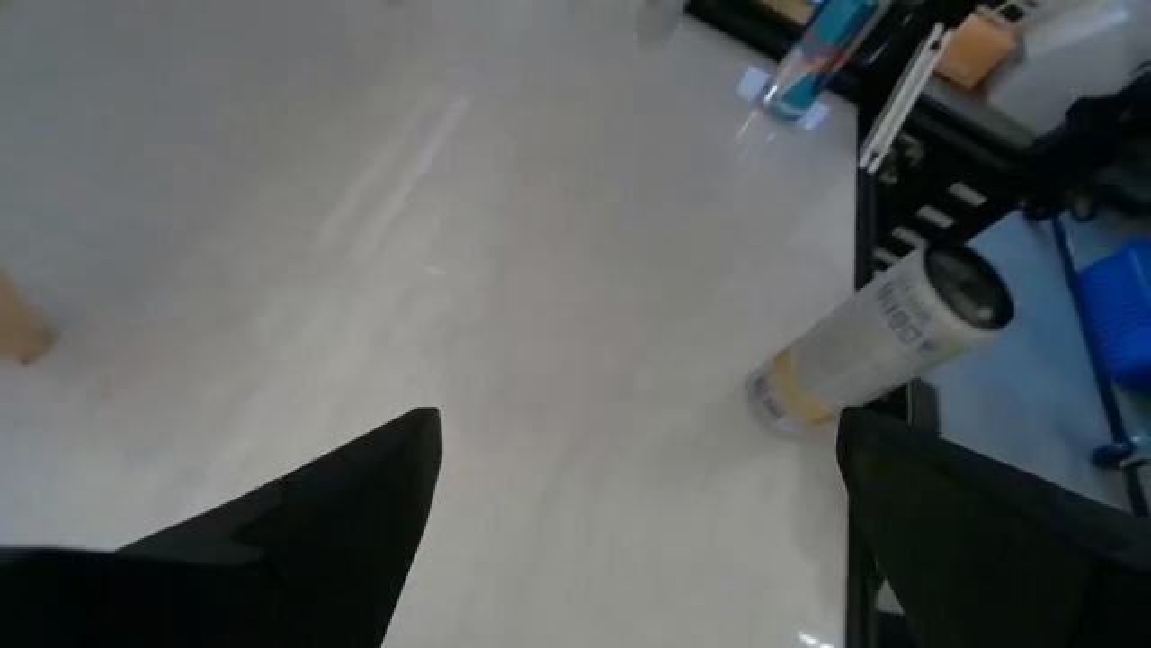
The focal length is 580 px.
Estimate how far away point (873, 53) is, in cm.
63.2
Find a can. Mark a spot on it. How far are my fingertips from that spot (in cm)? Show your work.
Where the fingertips would meet: pixel (634, 432), depth ≈ 11.0 cm
Can: pixel (932, 306), depth ≈ 27.8 cm
Ahead = object depth − fingertip depth = 27.8 − 11.0 = 16.8 cm
Right of the fingertips ≈ 15.9 cm
Down from the fingertips ≈ -3.0 cm
Distance = √(ahead² + right² + down²) = √(16.8² + 15.9² + (-3.0)²) = 23.3 cm
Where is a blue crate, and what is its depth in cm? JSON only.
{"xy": [1117, 278], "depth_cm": 215.3}
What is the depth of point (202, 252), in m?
0.33
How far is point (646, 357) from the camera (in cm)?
39.3
